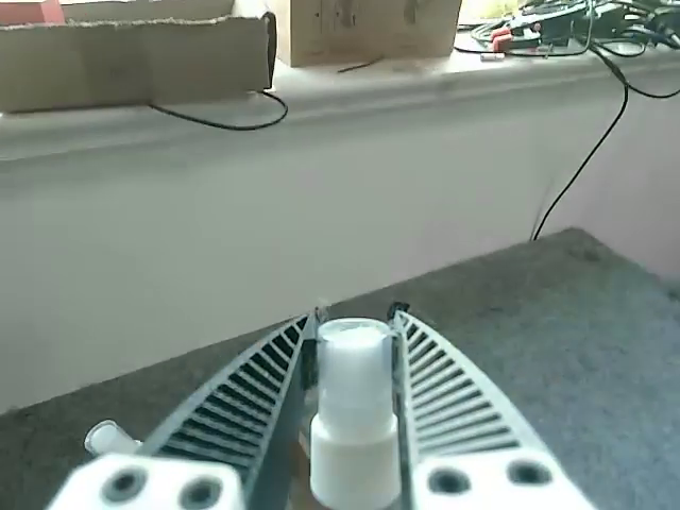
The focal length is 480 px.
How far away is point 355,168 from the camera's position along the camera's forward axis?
1.604 feet

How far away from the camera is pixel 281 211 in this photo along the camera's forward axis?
0.473m

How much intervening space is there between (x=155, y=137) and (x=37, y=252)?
0.136 meters

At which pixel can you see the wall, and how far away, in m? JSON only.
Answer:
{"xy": [320, 235], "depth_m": 0.511}

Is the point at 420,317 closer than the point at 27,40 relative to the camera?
No

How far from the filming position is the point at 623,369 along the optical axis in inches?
19.25

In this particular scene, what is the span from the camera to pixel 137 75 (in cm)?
32.1

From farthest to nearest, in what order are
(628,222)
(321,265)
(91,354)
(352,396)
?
(628,222) → (321,265) → (91,354) → (352,396)

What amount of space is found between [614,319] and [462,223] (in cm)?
20.5

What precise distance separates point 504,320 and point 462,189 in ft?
0.531

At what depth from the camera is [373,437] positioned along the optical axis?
127 millimetres

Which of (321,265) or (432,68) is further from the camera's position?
(321,265)

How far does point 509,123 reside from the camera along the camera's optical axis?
1.843 ft

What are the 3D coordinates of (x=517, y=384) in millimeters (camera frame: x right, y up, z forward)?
(173, -127, 468)

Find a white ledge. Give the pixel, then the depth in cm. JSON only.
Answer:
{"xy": [320, 101], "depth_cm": 40.9}

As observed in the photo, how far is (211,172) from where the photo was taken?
418 millimetres

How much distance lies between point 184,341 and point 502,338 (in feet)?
1.108

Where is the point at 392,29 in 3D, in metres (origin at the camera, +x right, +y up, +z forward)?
(0.052, 0.223, 0.478)

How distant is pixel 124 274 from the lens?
42.7 cm
